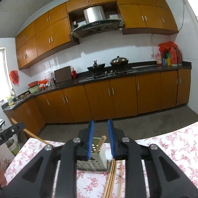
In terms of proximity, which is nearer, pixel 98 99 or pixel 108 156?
pixel 108 156

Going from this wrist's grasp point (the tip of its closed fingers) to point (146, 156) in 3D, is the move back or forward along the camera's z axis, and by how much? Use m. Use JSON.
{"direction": "back", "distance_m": 0.069}

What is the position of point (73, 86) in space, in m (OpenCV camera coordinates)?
(-0.385, -0.197, 1.394)

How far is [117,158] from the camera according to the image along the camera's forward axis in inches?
2.56

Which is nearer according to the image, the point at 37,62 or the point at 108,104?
the point at 108,104

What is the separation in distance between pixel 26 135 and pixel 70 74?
1522 mm

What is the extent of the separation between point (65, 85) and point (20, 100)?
1.217 metres

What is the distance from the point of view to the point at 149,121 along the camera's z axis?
1314mm

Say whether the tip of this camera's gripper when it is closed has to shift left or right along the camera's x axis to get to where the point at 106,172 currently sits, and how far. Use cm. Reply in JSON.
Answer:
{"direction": "right", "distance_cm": 2.2}

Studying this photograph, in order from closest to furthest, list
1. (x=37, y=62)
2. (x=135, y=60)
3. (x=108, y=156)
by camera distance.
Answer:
(x=108, y=156) → (x=135, y=60) → (x=37, y=62)

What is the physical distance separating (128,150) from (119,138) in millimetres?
17

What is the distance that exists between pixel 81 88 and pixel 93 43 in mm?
965

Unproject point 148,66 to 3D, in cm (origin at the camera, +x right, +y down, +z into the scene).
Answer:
(91.6, -60.3, 148.2)

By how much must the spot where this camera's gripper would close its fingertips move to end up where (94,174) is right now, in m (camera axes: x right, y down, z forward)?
(-0.024, 0.243, 0.138)

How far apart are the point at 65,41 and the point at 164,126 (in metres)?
2.083

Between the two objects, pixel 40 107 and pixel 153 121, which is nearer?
pixel 153 121

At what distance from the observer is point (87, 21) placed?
1.187 meters

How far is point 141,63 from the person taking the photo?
161.1cm

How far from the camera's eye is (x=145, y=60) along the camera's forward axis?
5.210 feet

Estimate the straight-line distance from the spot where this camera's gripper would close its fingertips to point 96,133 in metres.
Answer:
1.347

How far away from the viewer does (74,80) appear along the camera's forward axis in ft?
5.389

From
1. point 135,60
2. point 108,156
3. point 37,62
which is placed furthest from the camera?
point 37,62

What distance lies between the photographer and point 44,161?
0.165 feet

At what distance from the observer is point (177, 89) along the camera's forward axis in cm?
116.6

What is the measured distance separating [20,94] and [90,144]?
2509 mm

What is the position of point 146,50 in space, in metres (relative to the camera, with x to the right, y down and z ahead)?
(0.934, -0.976, 1.503)

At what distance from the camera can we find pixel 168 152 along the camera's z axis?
0.252 m
